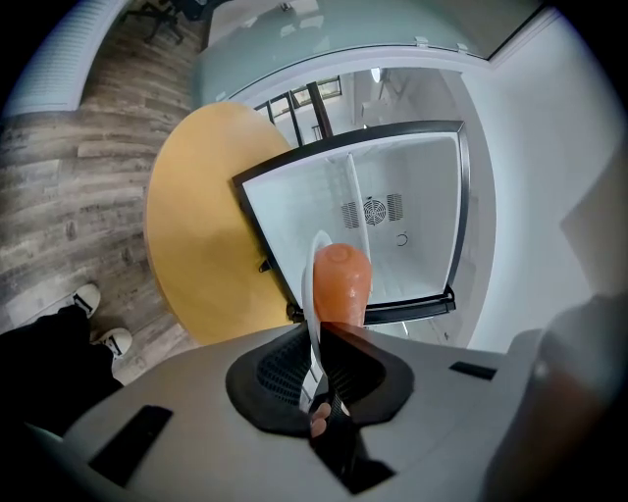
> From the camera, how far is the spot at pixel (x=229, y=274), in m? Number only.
0.266
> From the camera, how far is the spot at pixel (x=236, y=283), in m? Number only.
0.281
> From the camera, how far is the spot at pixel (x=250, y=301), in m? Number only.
0.308
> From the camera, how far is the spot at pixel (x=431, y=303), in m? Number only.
0.318
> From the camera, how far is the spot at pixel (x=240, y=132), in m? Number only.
0.319
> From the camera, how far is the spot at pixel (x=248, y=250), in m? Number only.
0.328
